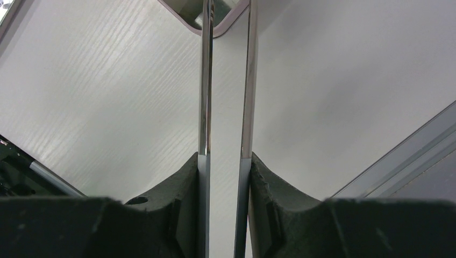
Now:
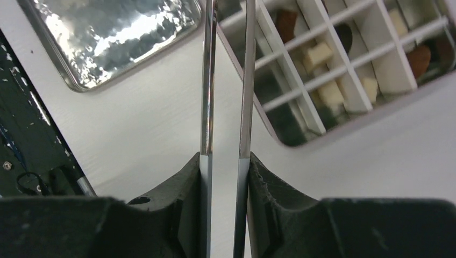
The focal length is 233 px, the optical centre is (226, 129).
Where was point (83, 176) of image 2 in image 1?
[33, 160]
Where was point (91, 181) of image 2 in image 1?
[44, 163]
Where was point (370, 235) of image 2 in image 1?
on the gripper
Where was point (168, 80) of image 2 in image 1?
[60, 17]
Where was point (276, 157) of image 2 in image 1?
[218, 62]
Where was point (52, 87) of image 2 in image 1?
out of view
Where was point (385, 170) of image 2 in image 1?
[352, 27]
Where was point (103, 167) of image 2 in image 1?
[47, 144]
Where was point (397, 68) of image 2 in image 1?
out of view
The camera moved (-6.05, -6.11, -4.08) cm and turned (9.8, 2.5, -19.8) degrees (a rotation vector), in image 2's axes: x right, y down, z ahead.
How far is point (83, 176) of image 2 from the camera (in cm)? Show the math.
Match in image 1: (33, 160)
Lens distortion: small
Corrected for the turn = (33, 160) rotated by (-9.8, -2.5, 19.8) degrees = (7, 129)
Parallax in x = 7 - 83 = -76 px
Pixels from centre = 7 - 226 = -219 px
Depth = (focal length * move right - pixels from centre * move ahead) / parallax = (233 * (-6.05) - (-219) * (-4.08)) / (-76) = (-1409.65 - 893.52) / (-76) = -2303.17 / (-76) = 30.3 cm
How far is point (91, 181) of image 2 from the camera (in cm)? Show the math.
Match in image 1: (44, 163)
Lens distortion: small
Corrected for the turn = (44, 163) rotated by (-9.8, -2.5, 19.8) degrees = (16, 136)
Parallax in x = 16 - 91 = -75 px
Pixels from centre = 16 - 226 = -210 px
Depth = (focal length * move right - pixels from centre * move ahead) / parallax = (233 * (-6.05) - (-210) * (-4.08)) / (-75) = (-1409.65 - 856.8) / (-75) = -2266.45 / (-75) = 30.2 cm
